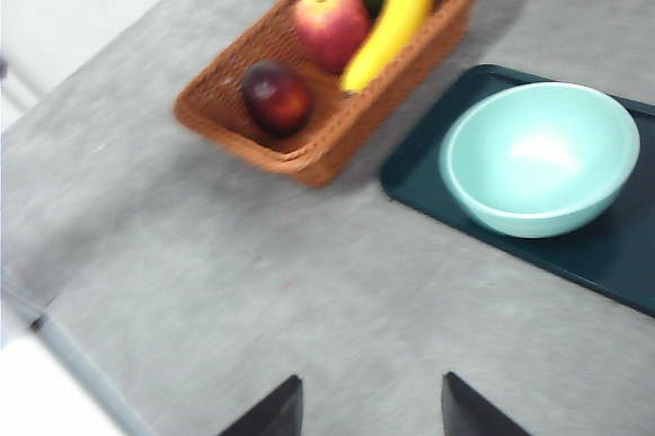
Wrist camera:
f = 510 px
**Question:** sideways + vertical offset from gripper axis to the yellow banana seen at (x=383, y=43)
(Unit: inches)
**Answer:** right by 0.5, up by 3.8

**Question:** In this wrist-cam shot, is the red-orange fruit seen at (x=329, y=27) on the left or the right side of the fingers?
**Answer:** left

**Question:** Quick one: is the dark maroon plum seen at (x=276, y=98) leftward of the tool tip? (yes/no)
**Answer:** yes

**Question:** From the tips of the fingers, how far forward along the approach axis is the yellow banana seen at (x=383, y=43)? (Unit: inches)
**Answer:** 15.5

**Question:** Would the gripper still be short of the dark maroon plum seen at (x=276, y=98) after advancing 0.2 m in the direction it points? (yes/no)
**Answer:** yes

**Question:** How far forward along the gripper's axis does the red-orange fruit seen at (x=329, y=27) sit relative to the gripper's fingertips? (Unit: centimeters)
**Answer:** 42.6

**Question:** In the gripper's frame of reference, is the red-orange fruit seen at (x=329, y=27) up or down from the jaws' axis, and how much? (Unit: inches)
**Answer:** up by 4.3

